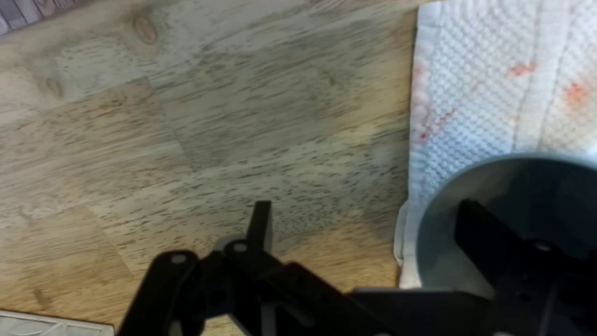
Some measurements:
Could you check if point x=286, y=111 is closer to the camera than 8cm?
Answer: No.
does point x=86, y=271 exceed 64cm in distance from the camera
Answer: No.
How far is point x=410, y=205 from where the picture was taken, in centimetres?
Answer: 21.9
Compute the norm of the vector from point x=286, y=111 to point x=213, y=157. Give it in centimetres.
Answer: 5.6
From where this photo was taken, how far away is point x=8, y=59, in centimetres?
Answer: 19.7
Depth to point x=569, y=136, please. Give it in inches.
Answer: 7.7
